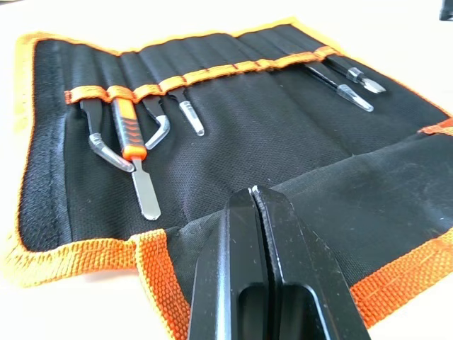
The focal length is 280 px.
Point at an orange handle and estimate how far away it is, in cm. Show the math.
Pixel: (124, 117)
Edges: (117, 132), (139, 126)
Span in the image = √((139 − 117)² + (132 − 126)²) = 23 px
Physical span ≈ 1.0 cm
Depth = focal length × physical span ÷ span in the image = 280 × 1.0 ÷ 23 = 12.2 cm
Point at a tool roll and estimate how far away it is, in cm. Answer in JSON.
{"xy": [364, 176], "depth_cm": 11.4}
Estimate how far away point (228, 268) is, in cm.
6.0
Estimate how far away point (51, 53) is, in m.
0.169
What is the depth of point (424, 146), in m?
0.125
